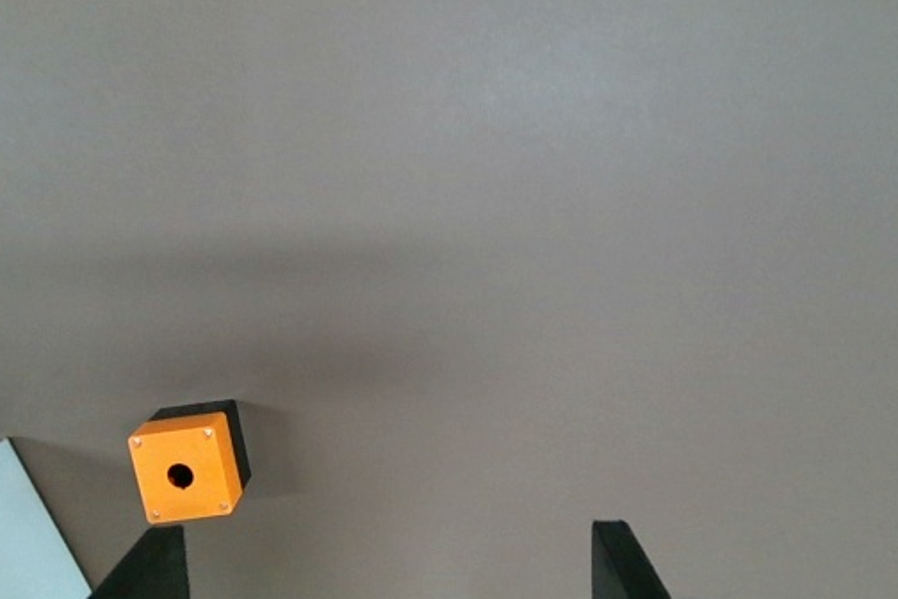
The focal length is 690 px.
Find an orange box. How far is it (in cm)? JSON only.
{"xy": [187, 453], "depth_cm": 54.9}
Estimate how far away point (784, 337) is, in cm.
58.3
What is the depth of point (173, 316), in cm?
58.8
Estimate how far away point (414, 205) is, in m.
0.565
